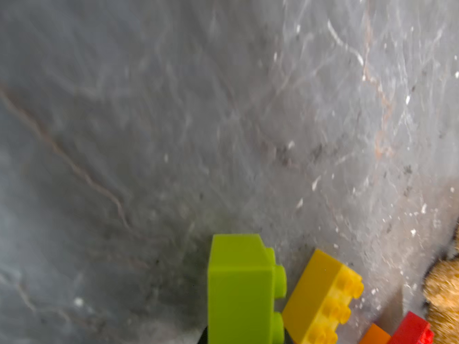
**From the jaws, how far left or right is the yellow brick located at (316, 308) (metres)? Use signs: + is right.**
0.035

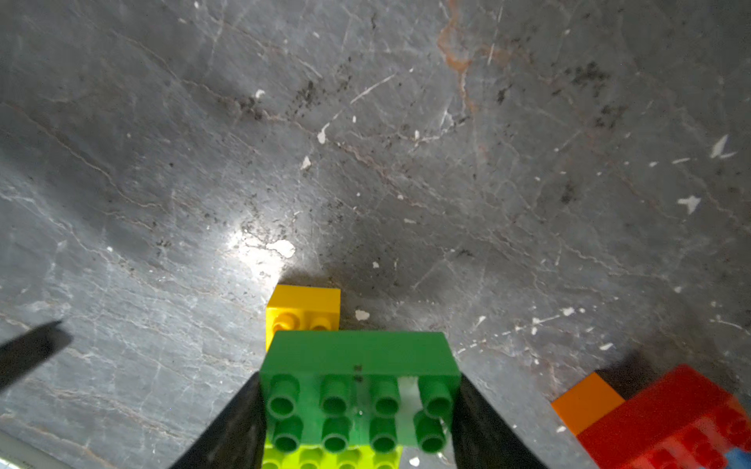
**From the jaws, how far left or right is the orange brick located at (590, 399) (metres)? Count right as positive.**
0.130

